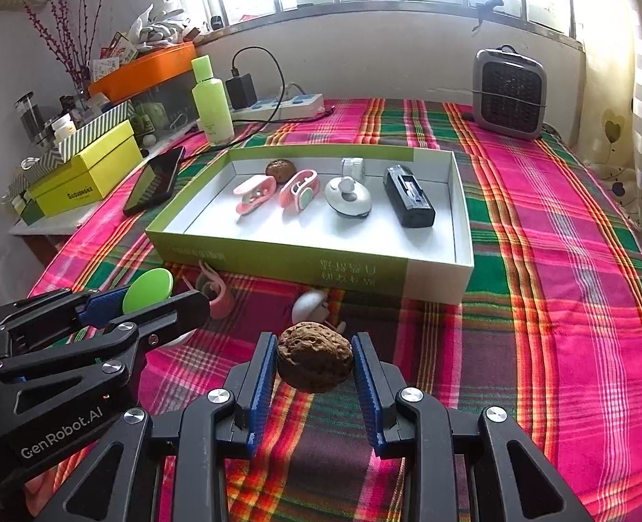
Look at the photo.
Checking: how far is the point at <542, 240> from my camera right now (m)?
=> 0.185
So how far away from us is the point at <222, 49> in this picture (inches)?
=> 21.2
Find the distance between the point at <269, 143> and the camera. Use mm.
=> 375
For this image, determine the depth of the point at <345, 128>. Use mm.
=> 382
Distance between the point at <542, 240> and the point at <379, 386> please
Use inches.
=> 8.0
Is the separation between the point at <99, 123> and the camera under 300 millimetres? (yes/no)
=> No.
